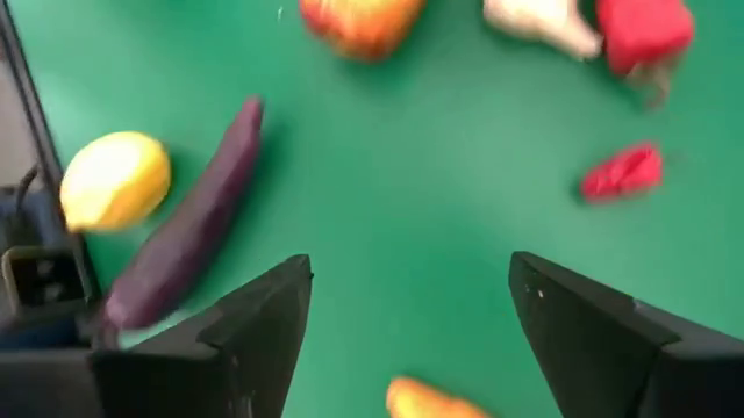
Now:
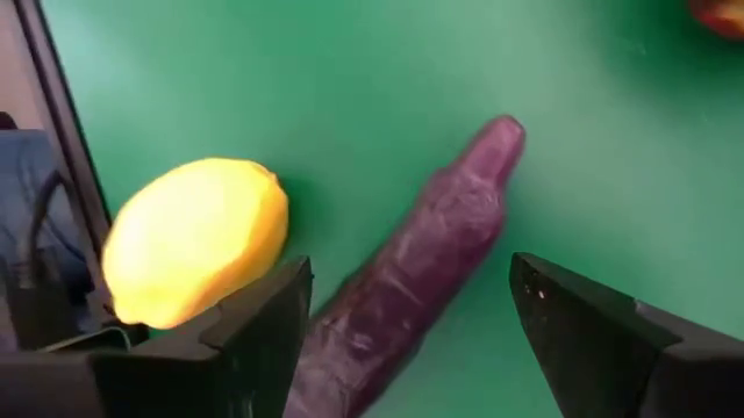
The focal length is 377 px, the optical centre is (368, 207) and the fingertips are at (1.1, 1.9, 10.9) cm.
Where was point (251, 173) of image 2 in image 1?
[139, 138]
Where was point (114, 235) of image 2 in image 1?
[66, 177]
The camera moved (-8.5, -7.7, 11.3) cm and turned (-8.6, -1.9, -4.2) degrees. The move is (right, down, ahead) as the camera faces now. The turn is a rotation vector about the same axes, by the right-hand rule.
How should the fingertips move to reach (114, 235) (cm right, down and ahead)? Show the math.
Match in image 1: (66, 177)
Lens distortion: small
Corrected for the turn = (66, 177) rotated by (8.6, 1.9, 4.2) degrees = (83, 99)
Parallax in y = 99 - 235 = -136 px
Pixels from centre = 99 - 207 = -108 px
Depth = (focal length · move down - pixels from centre · move ahead) / parallax = (377 · (-7.7) - (-108) · 11.3) / (-136) = (-2902.9 - (-1220.4)) / (-136) = -1682.5 / (-136) = 12.4 cm
Right of the camera = (x - centre x) · depth / focal length = (114 - 368) · 12.4 / 377 = -8.4 cm
Down from the camera = (y - centre y) · depth / focal length = (235 - 207) · 12.4 / 377 = 0.9 cm
From the fingertips = (right, down, depth) - fingertips = (-8.4, 0.9, 12.4) - (1.1, 1.9, 10.9) = (-9.5, -1.0, 1.5) cm
Between the fingers? no
